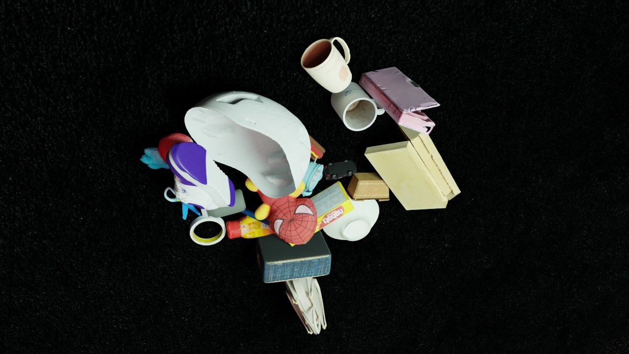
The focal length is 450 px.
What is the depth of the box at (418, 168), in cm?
118.5
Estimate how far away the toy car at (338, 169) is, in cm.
120.0
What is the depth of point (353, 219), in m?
1.270
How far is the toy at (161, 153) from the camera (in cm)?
103.7
